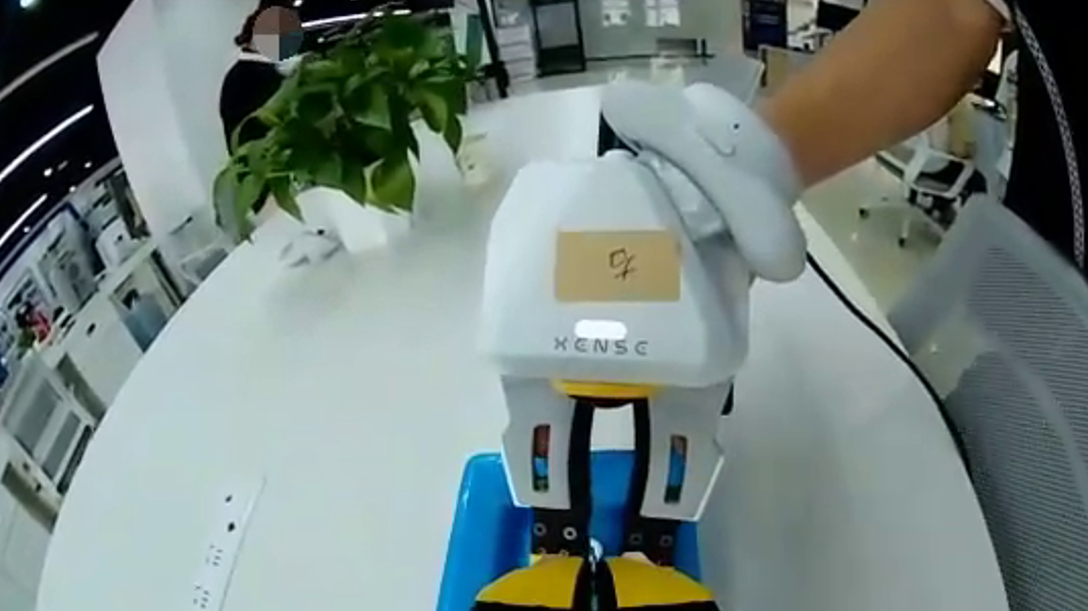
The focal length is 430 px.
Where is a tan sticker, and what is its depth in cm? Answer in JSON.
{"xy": [618, 267], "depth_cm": 8.8}
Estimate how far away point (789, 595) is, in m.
0.199
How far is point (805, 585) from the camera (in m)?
0.201
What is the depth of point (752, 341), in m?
0.346
